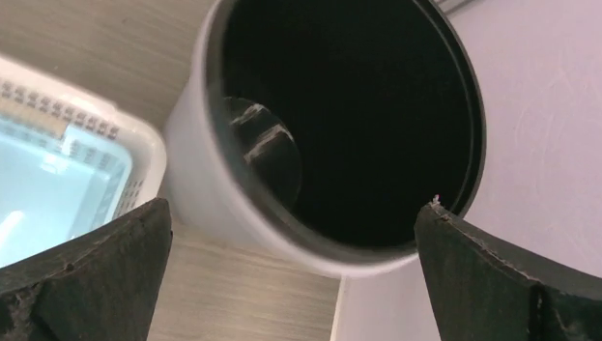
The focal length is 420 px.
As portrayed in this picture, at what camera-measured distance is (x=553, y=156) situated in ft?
1.39

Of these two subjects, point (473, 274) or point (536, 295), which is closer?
point (536, 295)

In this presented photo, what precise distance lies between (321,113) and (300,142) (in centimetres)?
5.8

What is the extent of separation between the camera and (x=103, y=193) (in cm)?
45.5

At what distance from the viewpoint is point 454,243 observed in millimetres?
112

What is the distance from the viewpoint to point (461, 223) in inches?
4.65

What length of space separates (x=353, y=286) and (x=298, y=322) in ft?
0.32

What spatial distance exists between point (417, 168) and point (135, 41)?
364mm

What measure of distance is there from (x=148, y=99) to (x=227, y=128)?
0.985ft

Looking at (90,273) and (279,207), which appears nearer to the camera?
(90,273)

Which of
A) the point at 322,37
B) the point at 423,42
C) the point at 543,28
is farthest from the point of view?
the point at 543,28

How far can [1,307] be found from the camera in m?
0.07

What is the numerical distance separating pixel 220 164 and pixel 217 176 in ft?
0.04

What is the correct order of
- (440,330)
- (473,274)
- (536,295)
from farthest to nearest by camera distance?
(440,330), (473,274), (536,295)

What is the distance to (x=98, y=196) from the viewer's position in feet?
1.49

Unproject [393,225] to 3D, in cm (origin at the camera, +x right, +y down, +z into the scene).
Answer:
(7.9, 4.7, 35.8)

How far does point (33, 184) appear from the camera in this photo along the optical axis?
42.4 centimetres

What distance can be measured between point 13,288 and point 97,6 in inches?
19.77

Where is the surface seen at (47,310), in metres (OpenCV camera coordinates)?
(-0.047, 0.026, 0.077)

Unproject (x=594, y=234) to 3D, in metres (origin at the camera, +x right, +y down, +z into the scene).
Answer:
(0.259, 0.056, 0.367)

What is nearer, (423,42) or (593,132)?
(423,42)

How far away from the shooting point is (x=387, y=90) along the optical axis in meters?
0.40

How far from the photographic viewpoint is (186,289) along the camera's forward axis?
0.49 metres
